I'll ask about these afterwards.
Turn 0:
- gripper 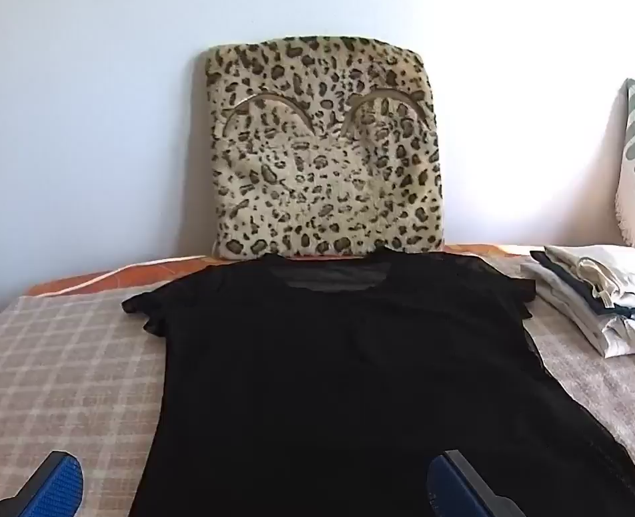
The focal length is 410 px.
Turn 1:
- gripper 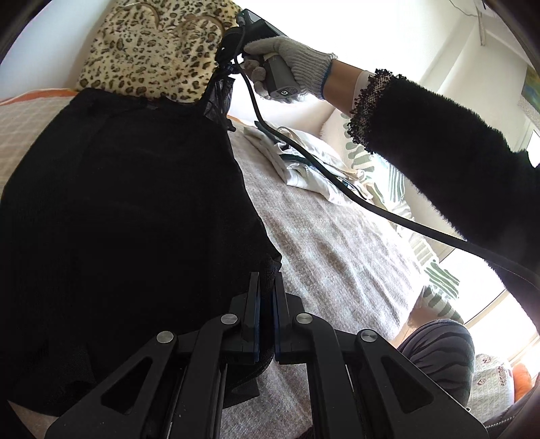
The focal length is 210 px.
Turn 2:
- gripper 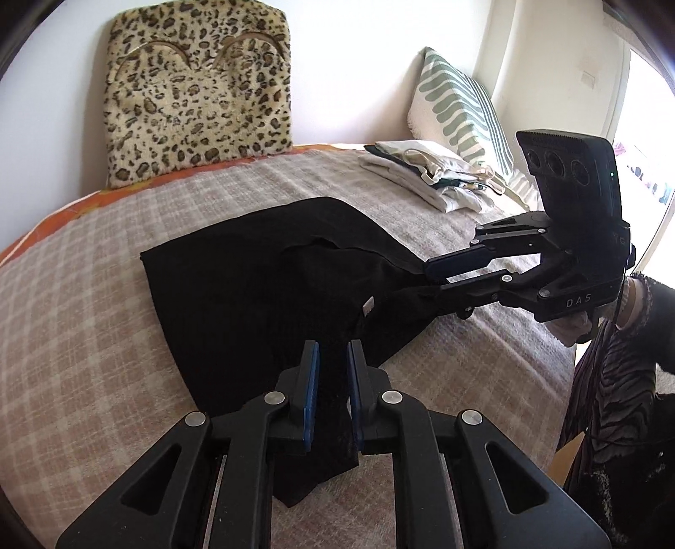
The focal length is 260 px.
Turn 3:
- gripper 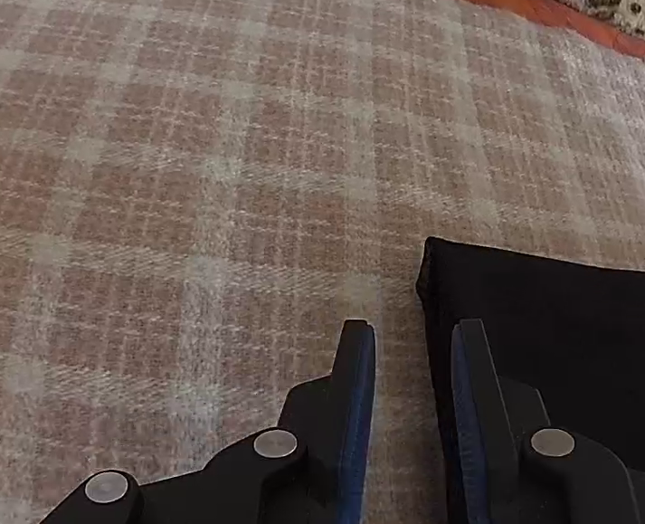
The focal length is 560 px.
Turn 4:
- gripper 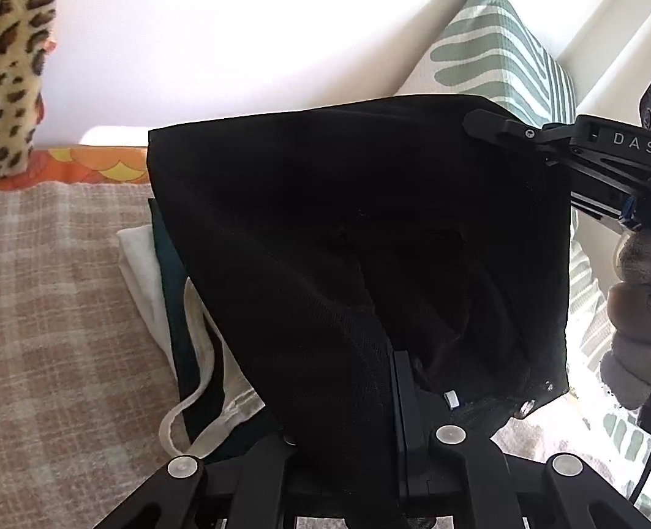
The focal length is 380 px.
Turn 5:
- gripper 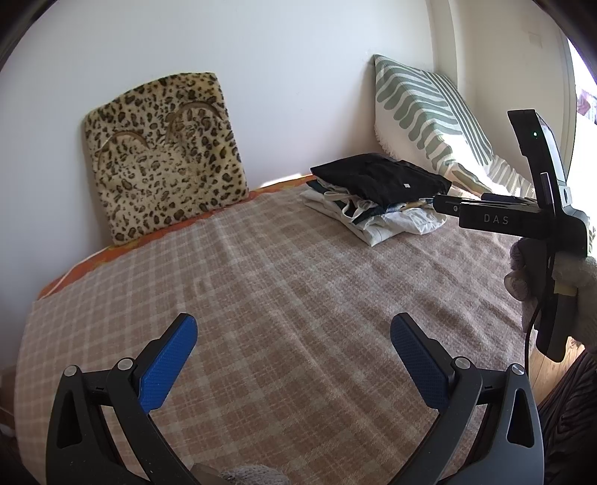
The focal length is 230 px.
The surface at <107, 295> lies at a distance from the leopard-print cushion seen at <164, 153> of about 33 cm.
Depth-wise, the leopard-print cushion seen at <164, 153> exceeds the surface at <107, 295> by 13 cm.
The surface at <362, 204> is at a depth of 34 cm.
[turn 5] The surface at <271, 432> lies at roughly 15 cm from the camera.
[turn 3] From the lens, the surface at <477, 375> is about 9 cm away.
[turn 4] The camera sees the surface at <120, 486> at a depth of 15 cm.
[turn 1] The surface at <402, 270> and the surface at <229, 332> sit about 44 cm from each other.
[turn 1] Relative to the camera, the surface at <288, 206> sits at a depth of 31 cm.
